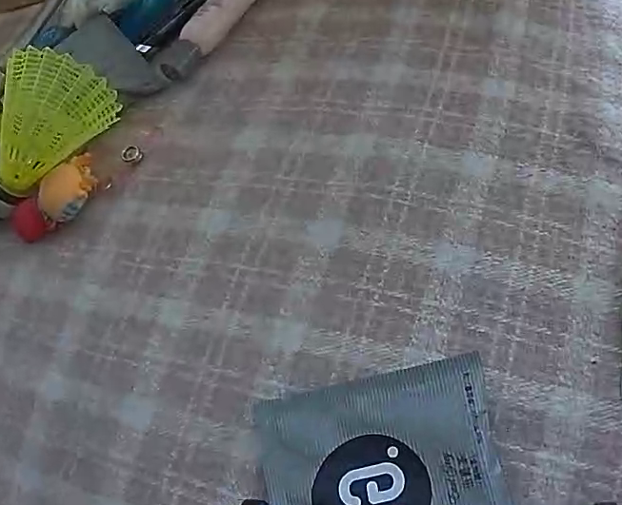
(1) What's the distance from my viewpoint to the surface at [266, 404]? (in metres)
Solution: About 0.192 metres
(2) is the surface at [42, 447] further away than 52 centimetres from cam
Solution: No
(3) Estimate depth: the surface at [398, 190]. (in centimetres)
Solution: About 21.5 centimetres
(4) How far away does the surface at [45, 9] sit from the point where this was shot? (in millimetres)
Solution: About 304 millimetres
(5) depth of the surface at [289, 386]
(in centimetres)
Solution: About 19.3 centimetres
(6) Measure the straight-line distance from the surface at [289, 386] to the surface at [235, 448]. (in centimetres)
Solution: About 2.8 centimetres
